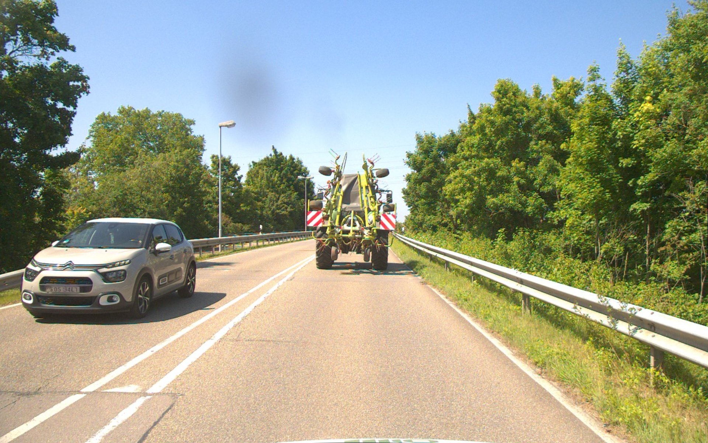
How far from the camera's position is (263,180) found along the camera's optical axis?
78120mm

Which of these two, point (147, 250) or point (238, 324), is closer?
point (238, 324)

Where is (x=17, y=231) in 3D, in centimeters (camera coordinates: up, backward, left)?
(-44, -2067, 1186)

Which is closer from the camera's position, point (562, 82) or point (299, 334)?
point (299, 334)

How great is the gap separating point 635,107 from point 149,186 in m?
26.2

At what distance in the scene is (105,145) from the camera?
2945 inches

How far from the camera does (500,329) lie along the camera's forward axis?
322 inches

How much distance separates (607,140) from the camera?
19.5 meters

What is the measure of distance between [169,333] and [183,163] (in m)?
33.3

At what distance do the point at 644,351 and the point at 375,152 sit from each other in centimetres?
1228

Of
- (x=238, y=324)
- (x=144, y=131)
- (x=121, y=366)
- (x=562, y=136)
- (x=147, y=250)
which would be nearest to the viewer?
(x=121, y=366)

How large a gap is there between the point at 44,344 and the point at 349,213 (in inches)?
452

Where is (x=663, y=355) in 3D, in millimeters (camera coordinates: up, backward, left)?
(-1164, -5295, -2698)

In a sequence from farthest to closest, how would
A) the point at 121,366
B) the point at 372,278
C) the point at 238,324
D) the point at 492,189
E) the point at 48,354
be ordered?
1. the point at 492,189
2. the point at 372,278
3. the point at 238,324
4. the point at 48,354
5. the point at 121,366

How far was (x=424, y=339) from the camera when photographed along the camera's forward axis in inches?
303

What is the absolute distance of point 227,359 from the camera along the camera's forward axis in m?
6.50

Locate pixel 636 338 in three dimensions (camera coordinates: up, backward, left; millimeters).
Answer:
(-1080, -5584, -2592)

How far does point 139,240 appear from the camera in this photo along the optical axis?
11771 mm

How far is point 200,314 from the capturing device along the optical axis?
952 centimetres

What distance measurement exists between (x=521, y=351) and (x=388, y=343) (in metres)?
1.59

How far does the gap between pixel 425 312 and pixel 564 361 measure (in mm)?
4004

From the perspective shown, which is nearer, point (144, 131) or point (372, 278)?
point (372, 278)

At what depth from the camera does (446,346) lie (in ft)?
23.6
